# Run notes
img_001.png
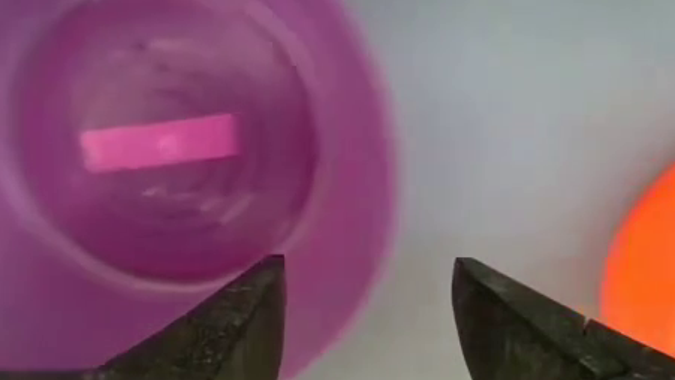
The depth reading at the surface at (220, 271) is 15.1 cm.
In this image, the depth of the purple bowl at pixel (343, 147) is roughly 14.3 cm.
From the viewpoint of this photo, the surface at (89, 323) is 14.9 cm away.
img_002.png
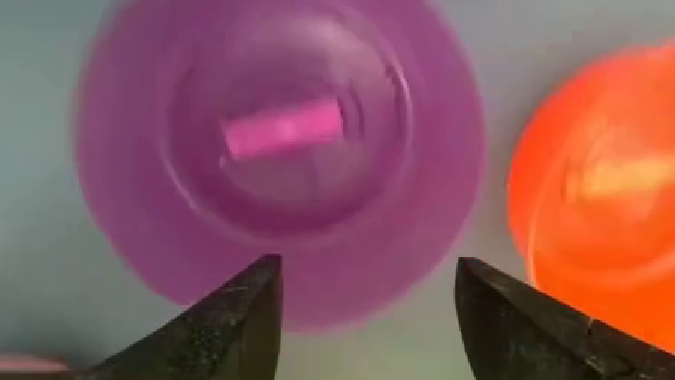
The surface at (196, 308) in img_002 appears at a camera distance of 7.7 cm.
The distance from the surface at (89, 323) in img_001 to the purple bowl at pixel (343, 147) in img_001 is 9.8 cm.
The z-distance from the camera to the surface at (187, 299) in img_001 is 15.2 cm.
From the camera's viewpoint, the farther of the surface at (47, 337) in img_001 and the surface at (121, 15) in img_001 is the surface at (47, 337) in img_001.
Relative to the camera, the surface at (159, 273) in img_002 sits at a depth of 20.2 cm.
